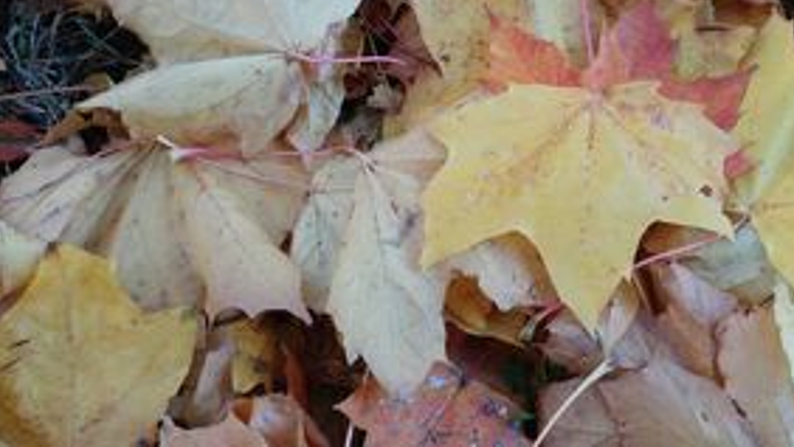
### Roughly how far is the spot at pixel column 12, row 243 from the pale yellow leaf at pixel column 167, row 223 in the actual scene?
2.2 inches.

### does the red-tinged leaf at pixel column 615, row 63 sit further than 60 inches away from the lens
No.

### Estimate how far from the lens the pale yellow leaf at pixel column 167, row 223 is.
29.4 inches.

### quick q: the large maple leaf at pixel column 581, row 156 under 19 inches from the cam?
No.

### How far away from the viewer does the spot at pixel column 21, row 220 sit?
29.0 inches.

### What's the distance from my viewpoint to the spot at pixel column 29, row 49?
31.5 inches.

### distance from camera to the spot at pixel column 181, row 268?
29.3 inches.

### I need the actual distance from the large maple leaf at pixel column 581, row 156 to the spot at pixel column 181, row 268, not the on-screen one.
6.1 inches.

